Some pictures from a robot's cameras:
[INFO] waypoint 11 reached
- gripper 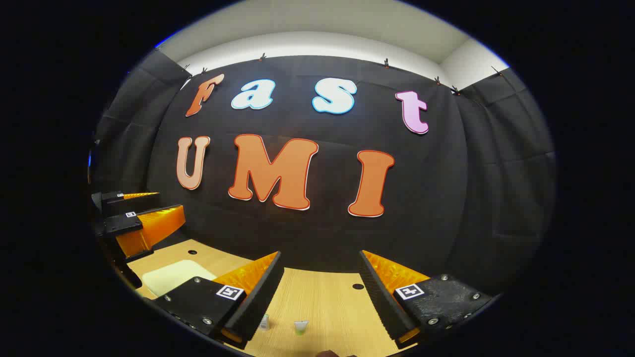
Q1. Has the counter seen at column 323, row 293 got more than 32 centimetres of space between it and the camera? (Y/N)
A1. Y

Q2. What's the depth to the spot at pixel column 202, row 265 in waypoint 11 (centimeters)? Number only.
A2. 49.8

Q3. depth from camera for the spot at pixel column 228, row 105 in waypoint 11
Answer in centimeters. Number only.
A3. 61.2

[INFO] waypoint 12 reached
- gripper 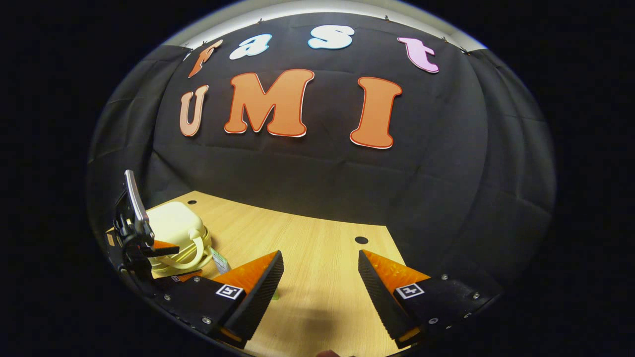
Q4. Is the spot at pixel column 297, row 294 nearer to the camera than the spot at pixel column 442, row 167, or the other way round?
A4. spot at pixel column 297, row 294

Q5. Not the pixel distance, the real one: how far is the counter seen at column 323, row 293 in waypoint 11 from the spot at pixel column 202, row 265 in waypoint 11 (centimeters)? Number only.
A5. 56.8

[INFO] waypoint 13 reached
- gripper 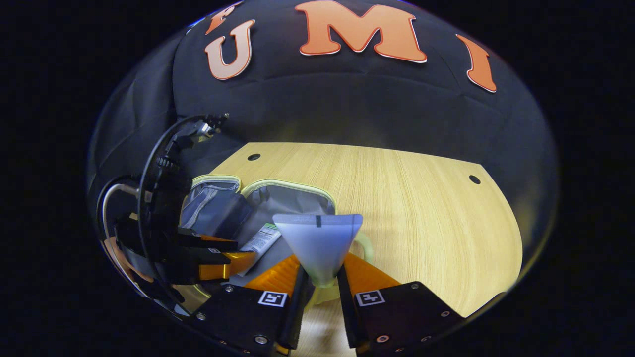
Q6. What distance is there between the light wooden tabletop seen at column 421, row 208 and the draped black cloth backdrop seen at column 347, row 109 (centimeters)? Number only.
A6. 39.3

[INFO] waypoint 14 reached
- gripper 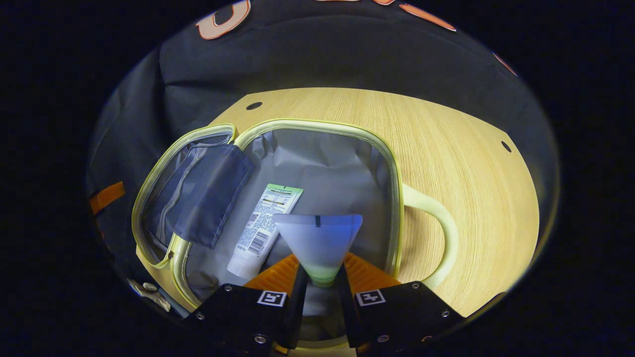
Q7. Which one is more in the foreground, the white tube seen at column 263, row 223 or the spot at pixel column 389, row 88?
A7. white tube seen at column 263, row 223

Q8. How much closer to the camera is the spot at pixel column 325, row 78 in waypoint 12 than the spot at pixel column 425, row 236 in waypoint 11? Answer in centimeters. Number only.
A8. 18.3

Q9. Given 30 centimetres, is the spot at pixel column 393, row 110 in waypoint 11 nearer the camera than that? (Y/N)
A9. N

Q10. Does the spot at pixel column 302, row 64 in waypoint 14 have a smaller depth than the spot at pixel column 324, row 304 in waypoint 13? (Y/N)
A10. N

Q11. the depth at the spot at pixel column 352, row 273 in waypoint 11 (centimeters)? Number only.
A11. 70.0

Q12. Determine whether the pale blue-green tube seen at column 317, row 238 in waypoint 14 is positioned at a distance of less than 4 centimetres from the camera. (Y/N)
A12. N

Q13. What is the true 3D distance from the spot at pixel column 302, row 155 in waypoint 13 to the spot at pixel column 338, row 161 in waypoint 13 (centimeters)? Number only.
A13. 13.2

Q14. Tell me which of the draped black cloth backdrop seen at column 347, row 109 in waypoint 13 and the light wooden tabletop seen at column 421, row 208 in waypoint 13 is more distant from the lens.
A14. draped black cloth backdrop

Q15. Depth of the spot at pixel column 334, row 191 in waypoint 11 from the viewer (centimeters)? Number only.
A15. 62.8

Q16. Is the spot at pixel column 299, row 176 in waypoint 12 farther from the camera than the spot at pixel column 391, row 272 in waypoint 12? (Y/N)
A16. Y

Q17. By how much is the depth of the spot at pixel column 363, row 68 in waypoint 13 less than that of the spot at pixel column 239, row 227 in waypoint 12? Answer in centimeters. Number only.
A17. 22.7

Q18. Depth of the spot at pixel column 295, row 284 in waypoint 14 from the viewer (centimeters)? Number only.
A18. 8.3

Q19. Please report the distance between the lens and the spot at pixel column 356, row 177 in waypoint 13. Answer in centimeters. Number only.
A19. 44.8

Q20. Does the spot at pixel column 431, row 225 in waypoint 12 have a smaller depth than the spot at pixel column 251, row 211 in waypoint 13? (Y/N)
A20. N

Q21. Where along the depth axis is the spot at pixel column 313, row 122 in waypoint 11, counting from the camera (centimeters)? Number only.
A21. 61.5

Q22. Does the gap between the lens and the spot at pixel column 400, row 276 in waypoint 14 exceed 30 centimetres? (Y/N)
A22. N

